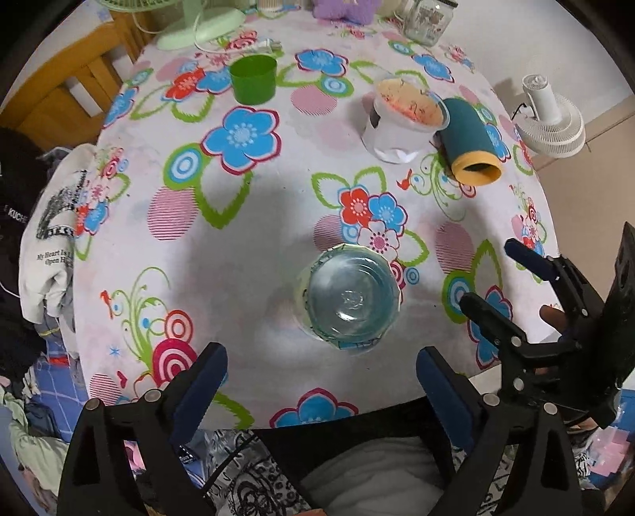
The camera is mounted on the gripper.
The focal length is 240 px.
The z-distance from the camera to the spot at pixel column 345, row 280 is 14.1 cm.
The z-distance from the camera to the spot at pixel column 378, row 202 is 22.4 cm.
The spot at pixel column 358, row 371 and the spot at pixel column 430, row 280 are 11.2 cm apart.
